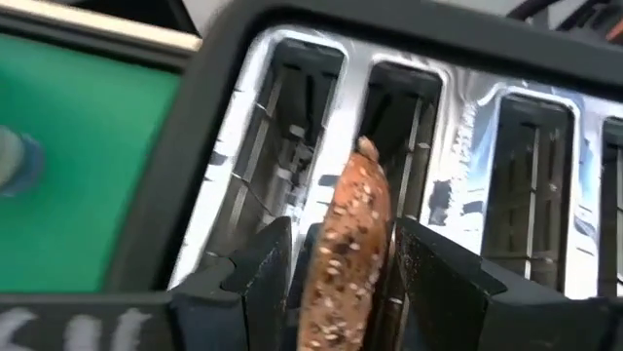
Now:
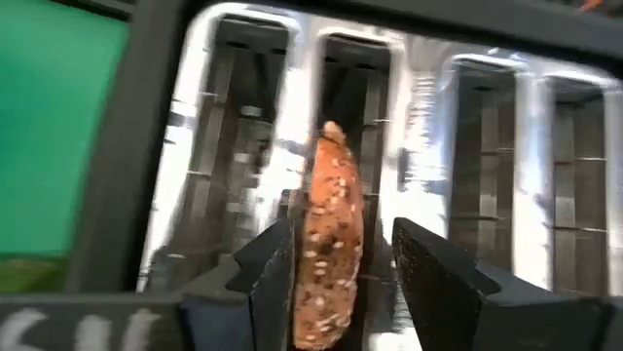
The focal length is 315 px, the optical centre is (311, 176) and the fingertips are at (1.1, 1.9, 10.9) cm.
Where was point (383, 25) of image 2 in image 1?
[430, 56]
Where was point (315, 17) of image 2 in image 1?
[366, 44]
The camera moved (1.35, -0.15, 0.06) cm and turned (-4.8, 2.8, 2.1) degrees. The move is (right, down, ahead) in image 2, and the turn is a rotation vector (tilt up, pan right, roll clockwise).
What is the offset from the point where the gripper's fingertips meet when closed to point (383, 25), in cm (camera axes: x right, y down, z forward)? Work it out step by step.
In image 1: (430, 56)
Lens distortion: small
With the camera's turn undone = (430, 56) rotated by (4.8, -2.8, -2.1) degrees = (412, 23)
Shift in x = 412 − 383 = 29 px
Pixels from centre = 412 − 311 = 101 px
Depth = (focal length × move right − pixels from centre × move ahead) ÷ shift = (315 × 1.35 − 101 × 0.06) ÷ 29 = (425.25 − 6.06) ÷ 29 = 419.19 ÷ 29 = 14.5 cm
Right of the camera = (x − centre x) × depth ÷ focal length = (383 − 311) × 14.5 ÷ 315 = 3.3 cm
Down from the camera = (y − centre y) × depth ÷ focal length = (25 − 176) × 14.5 ÷ 315 = -7.0 cm
Offset = (right, down, depth) − fingertips = (3.3, -7.0, 14.5) − (1.1, 1.9, 10.9) = (2.2, -8.9, 3.6) cm
Between the fingers? no
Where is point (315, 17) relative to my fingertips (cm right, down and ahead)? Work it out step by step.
In image 1: (366, 44)
Lens distortion: small
With the camera's turn undone = (366, 44) rotated by (4.8, -2.8, -2.1) degrees = (347, 11)
Shift in x = 347 − 315 = 32 px
Pixels from centre = 347 − 311 = 36 px
Depth = (focal length × move right − pixels from centre × move ahead) ÷ shift = (315 × 1.35 − 36 × 0.06) ÷ 32 = (425.25 − 2.16) ÷ 32 = 423.09 ÷ 32 = 13.2 cm
Right of the camera = (x − centre x) × depth ÷ focal length = (315 − 311) × 13.2 ÷ 315 = 0.2 cm
Down from the camera = (y − centre y) × depth ÷ focal length = (17 − 176) × 13.2 ÷ 315 = -6.7 cm
Offset = (right, down, depth) − fingertips = (0.2, -6.7, 13.2) − (1.1, 1.9, 10.9) = (-0.9, -8.6, 2.3) cm
Between the fingers? no
